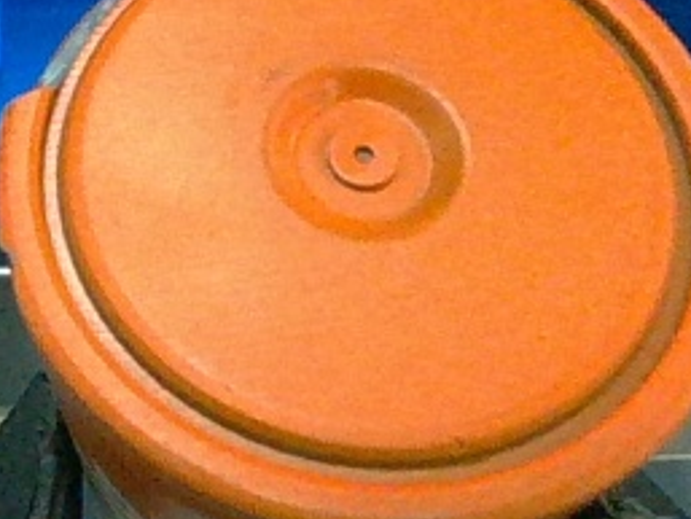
Need depth of the surface at (584, 211) from the camera.
a) 13.5 centimeters
b) 6.8 centimeters
c) 3.4 centimeters
d) 26.6 centimeters
Answer:
b) 6.8 centimeters
distance from camera to the round orange cap at (364, 213)?
a) 6.5 centimeters
b) 3.8 centimeters
Answer:
a) 6.5 centimeters
Is the surface at (4, 63) nearer to the point the photo was taken from than the surface at (396, 47)?
a) No
b) Yes
Answer:
a) No
How far away from the viewer does the surface at (256, 82) sit?
a) 6.6 centimeters
b) 3.2 centimeters
c) 2.2 centimeters
d) 4.6 centimeters
Answer:
a) 6.6 centimeters
What's the depth of the surface at (151, 114) in this frame?
a) 6.5 centimeters
b) 3.1 centimeters
Answer:
a) 6.5 centimeters
How far from the camera would you say the surface at (313, 383) is?
a) 19.3 centimeters
b) 34.1 centimeters
c) 6.2 centimeters
d) 10.9 centimeters
Answer:
c) 6.2 centimeters
If you measured straight from the surface at (313, 383) to the round orange cap at (364, 213) with a ruler, what would you get, in cm?
Answer:
1.1 centimeters
